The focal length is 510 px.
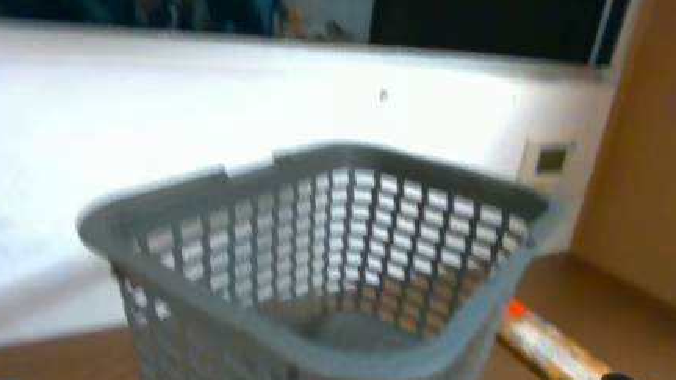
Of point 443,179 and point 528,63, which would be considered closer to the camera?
point 443,179

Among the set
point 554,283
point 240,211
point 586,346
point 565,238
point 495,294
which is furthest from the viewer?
point 565,238

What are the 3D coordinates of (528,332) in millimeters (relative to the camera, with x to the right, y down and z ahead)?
(290, 217, 760)

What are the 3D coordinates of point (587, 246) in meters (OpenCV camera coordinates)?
(0.557, 0.126, 1.129)

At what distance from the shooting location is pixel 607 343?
2.645ft

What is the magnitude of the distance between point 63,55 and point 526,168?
79.1 cm

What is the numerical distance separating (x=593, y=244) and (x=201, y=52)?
3.018ft

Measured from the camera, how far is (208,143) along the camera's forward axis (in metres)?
0.678

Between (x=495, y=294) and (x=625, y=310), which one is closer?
(x=495, y=294)

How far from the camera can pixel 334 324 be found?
713 mm

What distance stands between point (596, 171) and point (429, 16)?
546 mm

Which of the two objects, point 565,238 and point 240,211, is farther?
point 565,238

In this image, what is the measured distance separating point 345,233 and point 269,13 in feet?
1.058

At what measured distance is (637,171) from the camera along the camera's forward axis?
1028mm

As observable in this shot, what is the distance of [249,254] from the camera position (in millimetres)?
561

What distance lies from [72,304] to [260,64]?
0.404 metres

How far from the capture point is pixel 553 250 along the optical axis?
1.135 meters

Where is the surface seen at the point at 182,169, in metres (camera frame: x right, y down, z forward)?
(-0.205, -0.026, 0.672)

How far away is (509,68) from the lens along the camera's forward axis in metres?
0.901

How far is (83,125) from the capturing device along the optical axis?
599 millimetres

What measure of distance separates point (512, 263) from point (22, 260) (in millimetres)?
571

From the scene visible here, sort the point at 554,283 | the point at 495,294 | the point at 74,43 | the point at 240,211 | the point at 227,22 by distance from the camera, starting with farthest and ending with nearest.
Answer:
the point at 554,283 → the point at 227,22 → the point at 74,43 → the point at 240,211 → the point at 495,294

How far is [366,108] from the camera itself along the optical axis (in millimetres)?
775
